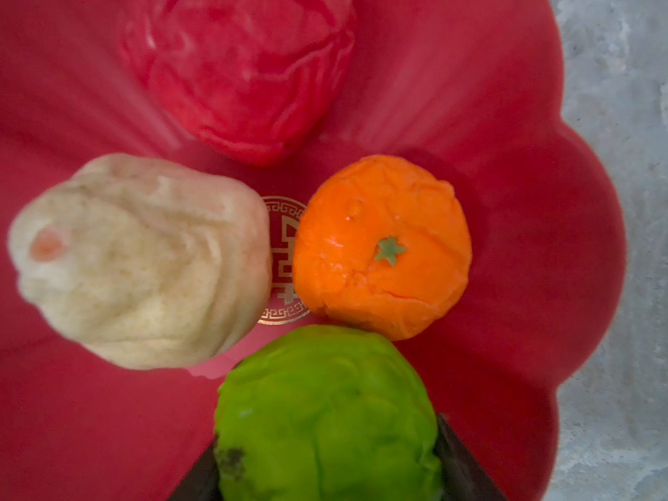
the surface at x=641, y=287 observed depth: 15 centimetres
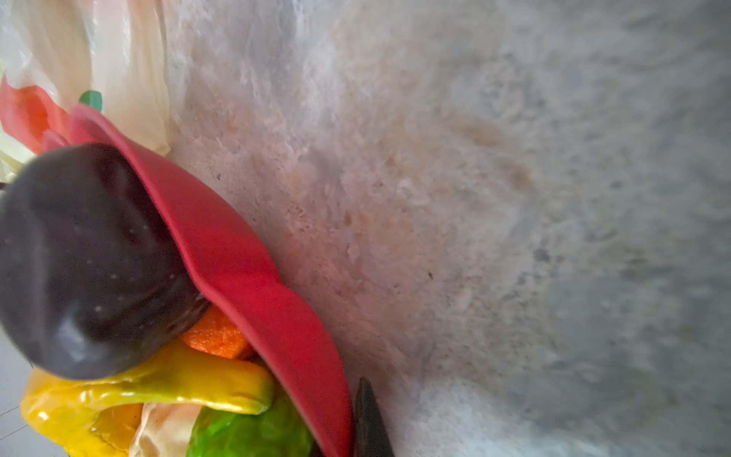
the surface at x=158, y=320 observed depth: 7 centimetres
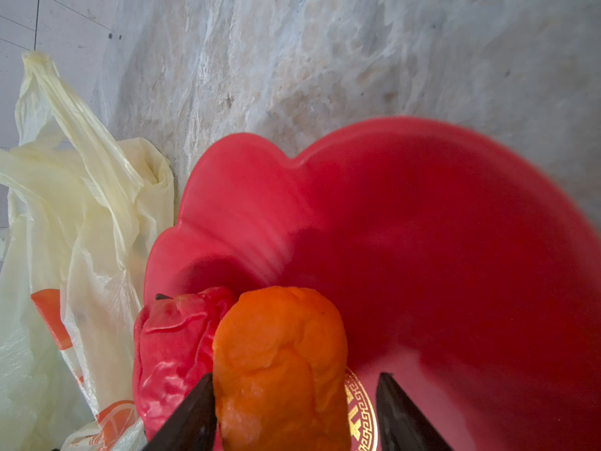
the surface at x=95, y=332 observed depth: 18 centimetres
